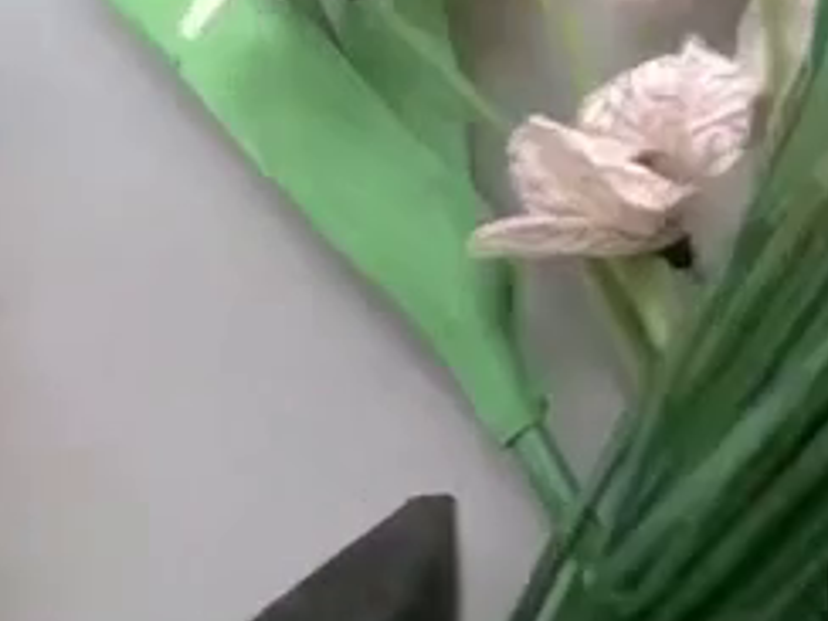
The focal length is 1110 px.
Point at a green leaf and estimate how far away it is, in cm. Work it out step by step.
Pixel: (388, 201)
Endpoints: (255, 167), (359, 75)
Size in the image = √((359 - 255)² + (167 - 75)²) = 139 px
Actual size ≈ 1.7 cm
Distance = focal length × actual size / size in the image = 1110 × 1.7 / 139 = 13.6 cm
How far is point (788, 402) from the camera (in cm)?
9.7
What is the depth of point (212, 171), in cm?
15.1
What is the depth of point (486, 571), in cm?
12.8
